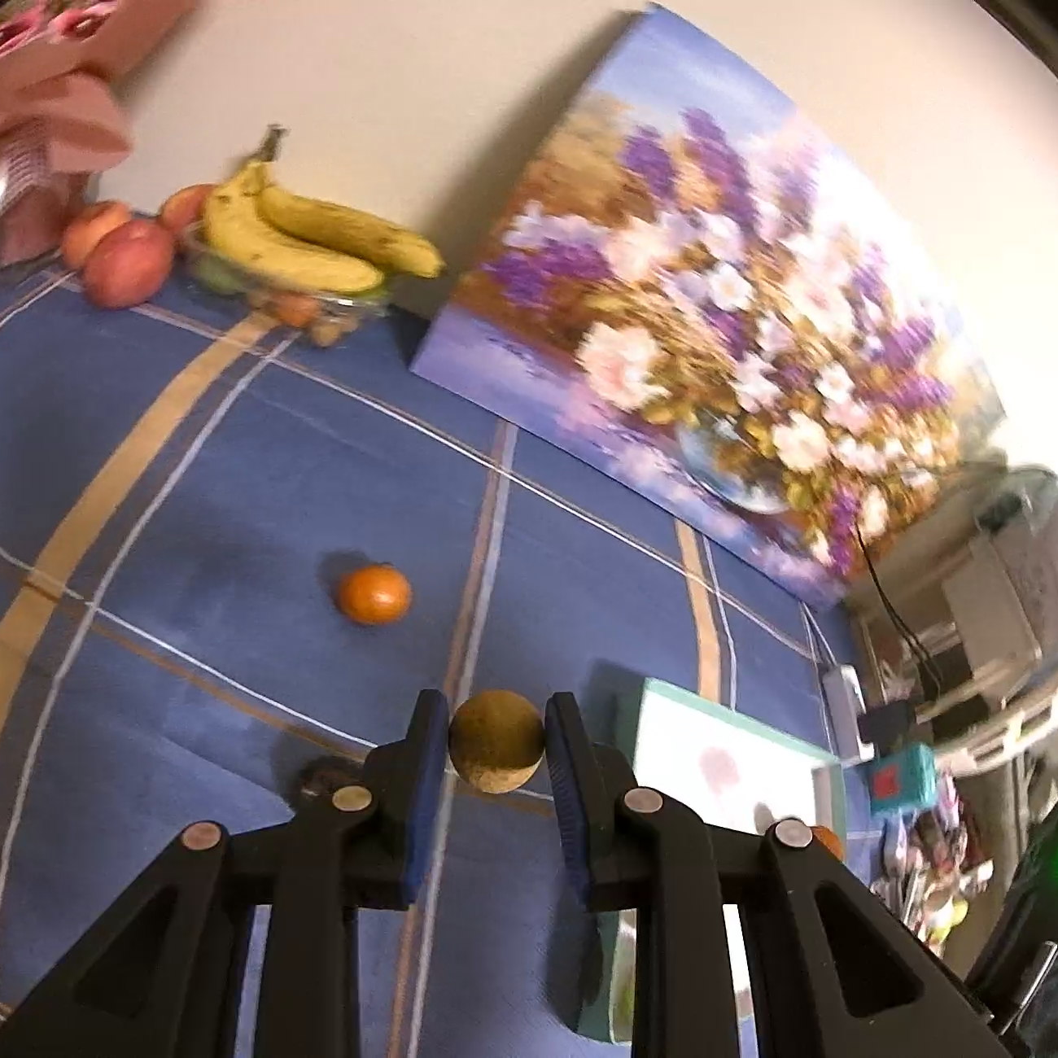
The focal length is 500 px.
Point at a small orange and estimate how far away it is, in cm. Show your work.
Position in the image: (375, 592)
Edges: (337, 594), (411, 594)
Size in the image = 411 - 337 = 74 px
True size ≈ 3.8 cm
Distance from the camera = focal length · true size / size in the image = 500 · 3.8 / 74 = 25.7 cm
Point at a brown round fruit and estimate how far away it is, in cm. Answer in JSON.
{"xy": [497, 732], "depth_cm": 11.1}
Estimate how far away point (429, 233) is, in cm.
37.3
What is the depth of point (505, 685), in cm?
28.2
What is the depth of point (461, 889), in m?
0.209
